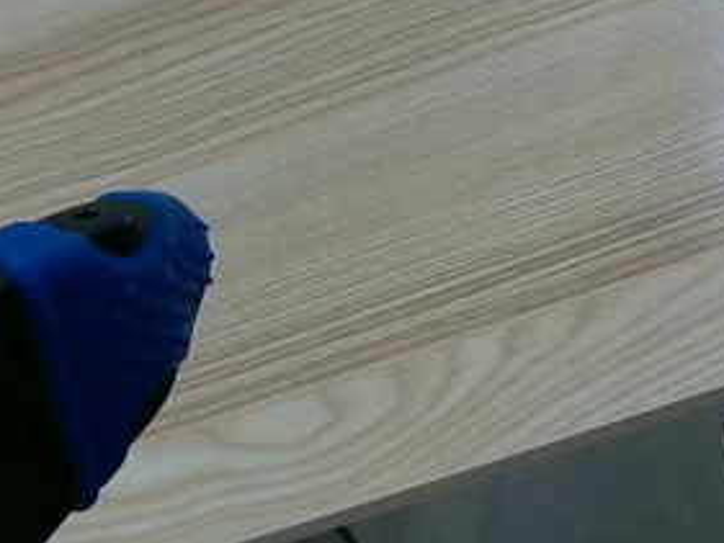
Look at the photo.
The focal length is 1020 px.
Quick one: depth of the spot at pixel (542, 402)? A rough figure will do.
272 mm
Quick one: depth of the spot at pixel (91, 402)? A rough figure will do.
102 mm
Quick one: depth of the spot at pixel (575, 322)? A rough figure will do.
277 mm
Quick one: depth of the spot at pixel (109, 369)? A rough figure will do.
104 mm
